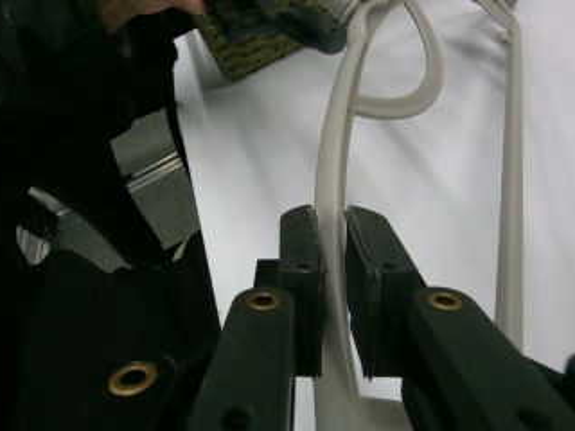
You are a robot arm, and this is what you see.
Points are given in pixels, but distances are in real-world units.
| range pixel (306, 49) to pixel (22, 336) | 0.36 m. |
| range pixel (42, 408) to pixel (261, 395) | 0.30 m. |
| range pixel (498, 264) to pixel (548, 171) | 0.07 m. |
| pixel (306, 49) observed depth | 0.39 m. |
